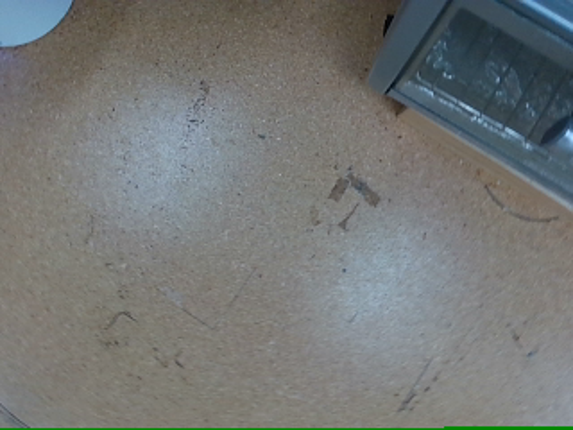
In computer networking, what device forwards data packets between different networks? A router
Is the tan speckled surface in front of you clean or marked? It is marked with dark scuffs and scratches.
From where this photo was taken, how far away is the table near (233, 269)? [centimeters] 52.8 centimetres
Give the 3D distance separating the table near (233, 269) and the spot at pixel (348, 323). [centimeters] 12.2 centimetres
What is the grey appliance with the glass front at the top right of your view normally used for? It looks like a toaster oven, which is used for toasting or heating food.
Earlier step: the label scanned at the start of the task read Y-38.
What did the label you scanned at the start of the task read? Y-38
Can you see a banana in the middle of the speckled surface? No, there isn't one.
